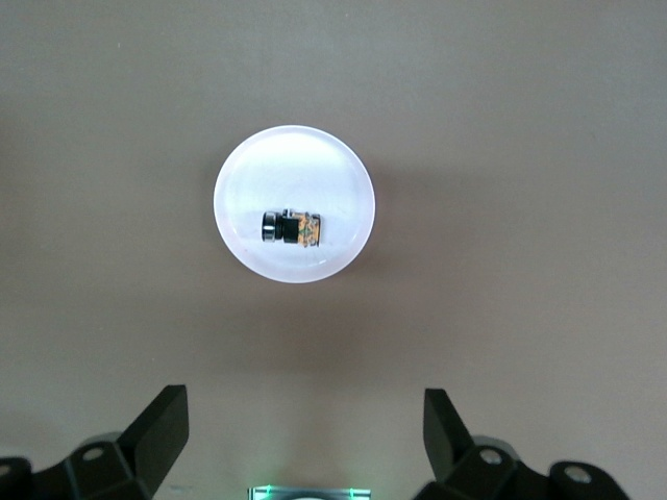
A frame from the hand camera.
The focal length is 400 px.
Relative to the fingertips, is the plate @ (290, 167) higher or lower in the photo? Higher.
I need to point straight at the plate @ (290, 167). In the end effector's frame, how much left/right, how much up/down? 1.5 in left / 4.8 in up.
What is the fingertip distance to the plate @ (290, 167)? ~13.5 in.
